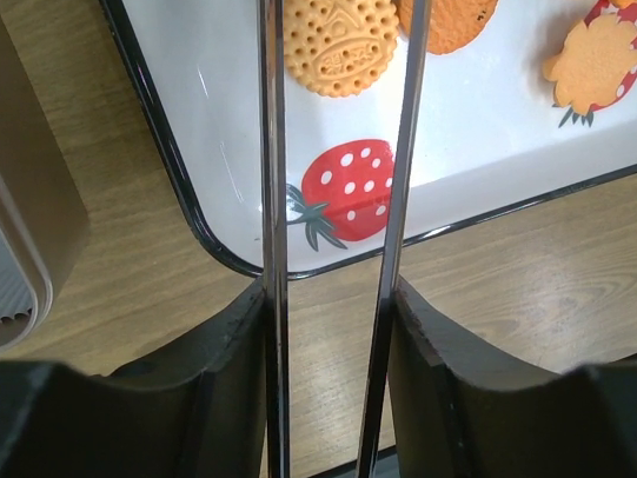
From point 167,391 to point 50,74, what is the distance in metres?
0.16

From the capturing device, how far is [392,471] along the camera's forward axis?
12.43 inches

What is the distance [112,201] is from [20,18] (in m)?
0.07

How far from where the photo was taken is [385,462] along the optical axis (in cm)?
31.0

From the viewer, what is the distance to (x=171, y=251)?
0.21 m

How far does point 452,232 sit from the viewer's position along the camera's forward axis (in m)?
0.24

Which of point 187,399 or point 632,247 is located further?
point 632,247

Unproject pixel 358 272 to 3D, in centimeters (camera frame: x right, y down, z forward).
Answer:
(2.1, 1.7, 24.0)

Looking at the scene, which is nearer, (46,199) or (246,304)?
(246,304)

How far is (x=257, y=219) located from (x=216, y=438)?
140mm

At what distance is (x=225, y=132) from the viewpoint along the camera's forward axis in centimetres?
19.0

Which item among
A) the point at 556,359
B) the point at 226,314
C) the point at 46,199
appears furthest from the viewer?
the point at 556,359

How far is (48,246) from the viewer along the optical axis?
154 mm

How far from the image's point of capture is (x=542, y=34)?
20.0 cm

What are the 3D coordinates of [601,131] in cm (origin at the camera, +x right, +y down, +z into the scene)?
(14.5, -5.5, 22.8)

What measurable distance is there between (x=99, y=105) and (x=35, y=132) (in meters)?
0.03

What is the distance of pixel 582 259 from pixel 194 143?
0.23m

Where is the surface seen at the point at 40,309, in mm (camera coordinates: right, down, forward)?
(-89, 22, 149)

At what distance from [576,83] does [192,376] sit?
0.21m

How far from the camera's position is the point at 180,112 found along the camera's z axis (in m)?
0.18

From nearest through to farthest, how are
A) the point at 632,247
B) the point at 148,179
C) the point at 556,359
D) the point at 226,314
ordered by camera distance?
the point at 226,314
the point at 148,179
the point at 632,247
the point at 556,359

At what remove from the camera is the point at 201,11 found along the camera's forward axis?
0.17 metres
